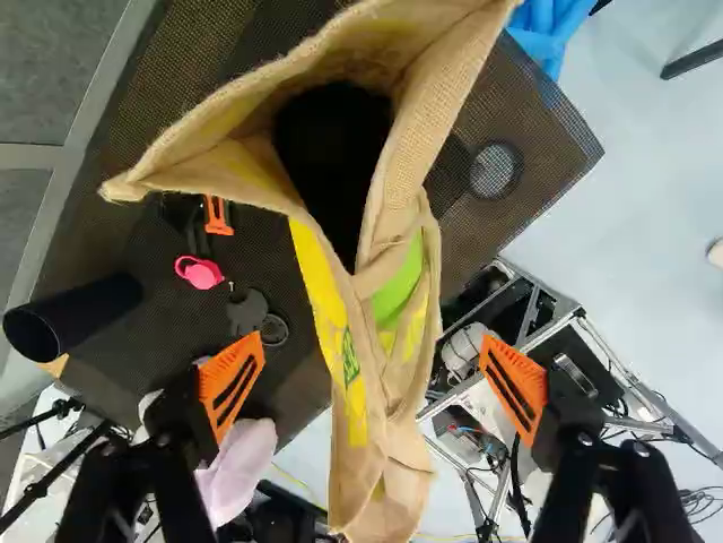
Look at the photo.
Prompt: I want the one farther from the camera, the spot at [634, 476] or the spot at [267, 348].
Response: The spot at [267, 348]

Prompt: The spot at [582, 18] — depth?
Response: 28.1 inches

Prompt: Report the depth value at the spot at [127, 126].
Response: 16.4 inches

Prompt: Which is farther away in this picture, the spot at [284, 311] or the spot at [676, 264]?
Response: The spot at [676, 264]

